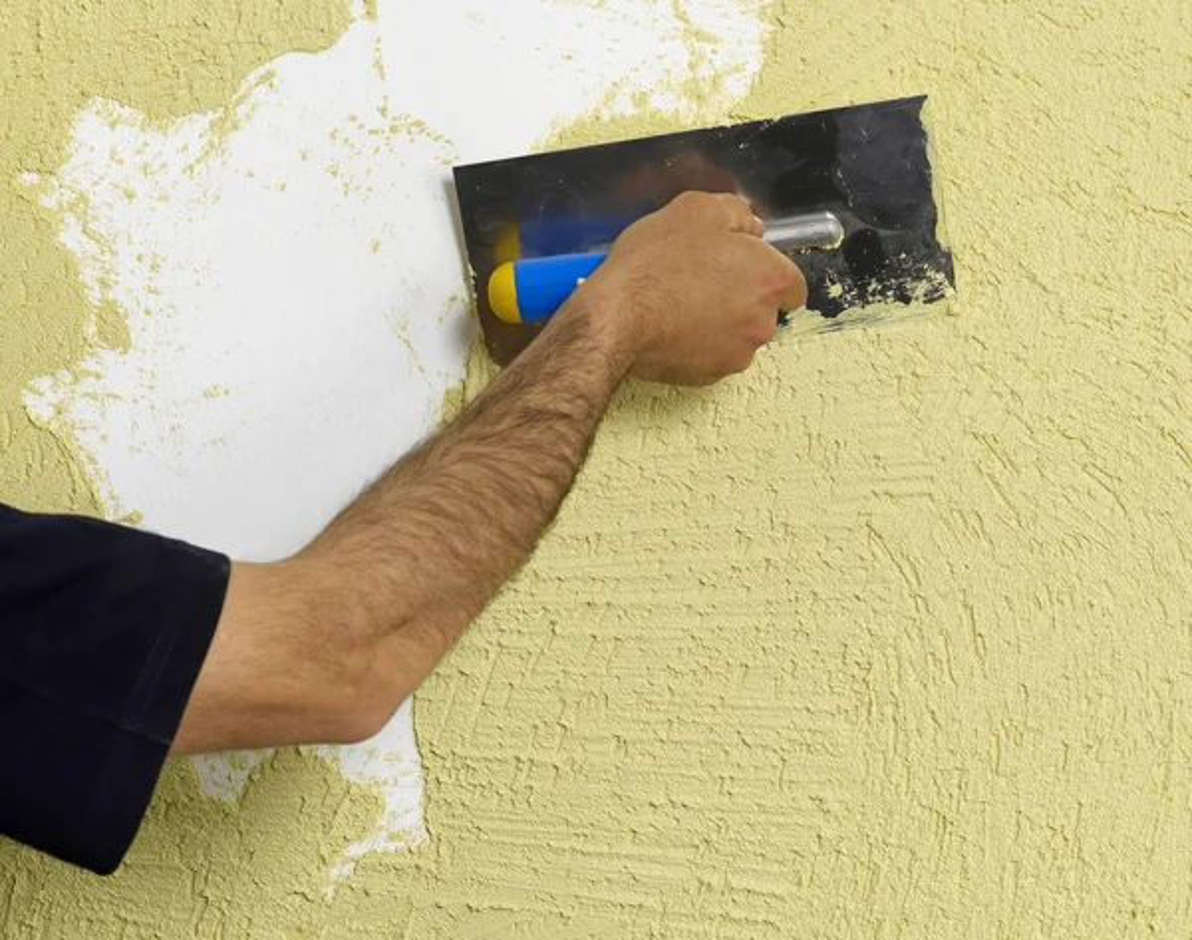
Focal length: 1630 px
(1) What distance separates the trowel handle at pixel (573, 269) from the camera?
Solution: 93.1 cm.
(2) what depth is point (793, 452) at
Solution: 95.2 cm.
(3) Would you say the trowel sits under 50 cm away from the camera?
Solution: No.
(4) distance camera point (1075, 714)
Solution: 93.6 cm.
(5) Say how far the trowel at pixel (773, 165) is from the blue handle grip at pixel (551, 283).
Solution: 14.7 cm.
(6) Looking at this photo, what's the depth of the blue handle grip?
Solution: 93.1 cm.
